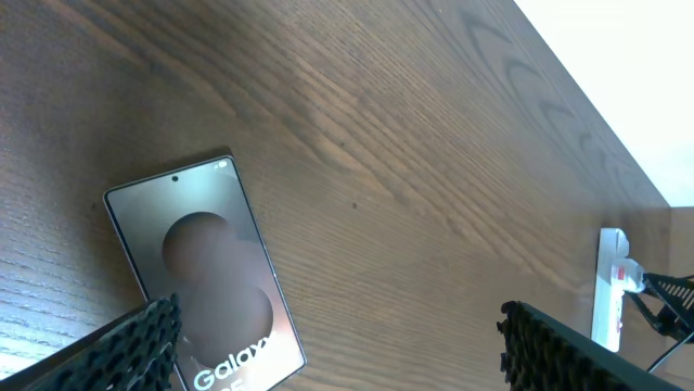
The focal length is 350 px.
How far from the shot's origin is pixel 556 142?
0.544 meters

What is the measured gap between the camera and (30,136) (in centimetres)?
18.4

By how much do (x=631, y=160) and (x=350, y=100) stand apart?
75.4 cm

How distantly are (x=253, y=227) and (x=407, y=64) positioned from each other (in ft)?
0.750

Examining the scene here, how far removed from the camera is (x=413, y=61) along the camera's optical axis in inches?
14.22

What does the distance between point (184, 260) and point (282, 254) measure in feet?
0.232

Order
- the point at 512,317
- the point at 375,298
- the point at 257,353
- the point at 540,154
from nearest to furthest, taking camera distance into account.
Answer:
the point at 512,317 < the point at 257,353 < the point at 375,298 < the point at 540,154

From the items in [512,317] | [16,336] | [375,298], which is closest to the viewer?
[512,317]

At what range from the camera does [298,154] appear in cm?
27.7

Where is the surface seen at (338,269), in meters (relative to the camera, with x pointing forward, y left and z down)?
(0.293, 0.009, 0.061)

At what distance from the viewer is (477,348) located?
1.308 ft

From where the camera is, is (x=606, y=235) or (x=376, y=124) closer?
(x=376, y=124)

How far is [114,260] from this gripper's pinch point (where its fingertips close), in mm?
172

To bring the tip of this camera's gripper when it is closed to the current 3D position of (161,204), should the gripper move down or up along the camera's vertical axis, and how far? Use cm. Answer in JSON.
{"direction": "up", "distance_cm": 2.9}

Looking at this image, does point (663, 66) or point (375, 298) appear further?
point (663, 66)

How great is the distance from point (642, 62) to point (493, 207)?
14.37 inches

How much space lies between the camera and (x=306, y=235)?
0.908 ft

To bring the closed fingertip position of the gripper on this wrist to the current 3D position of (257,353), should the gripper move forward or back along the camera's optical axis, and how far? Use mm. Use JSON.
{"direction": "forward", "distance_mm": 143}

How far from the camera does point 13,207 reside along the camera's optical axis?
0.584ft

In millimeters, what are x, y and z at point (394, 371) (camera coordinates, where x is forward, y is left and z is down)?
(323, -41, 161)

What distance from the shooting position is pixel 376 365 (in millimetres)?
311

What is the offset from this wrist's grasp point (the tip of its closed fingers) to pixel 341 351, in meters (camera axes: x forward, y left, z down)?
(0.195, 0.006, 0.094)

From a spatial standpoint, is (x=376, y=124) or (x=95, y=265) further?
(x=376, y=124)

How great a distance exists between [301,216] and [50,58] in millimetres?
178

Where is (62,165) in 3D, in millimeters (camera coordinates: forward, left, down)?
(190, 157, -17)

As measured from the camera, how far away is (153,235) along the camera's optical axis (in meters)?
0.206

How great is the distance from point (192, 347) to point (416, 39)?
0.341 m
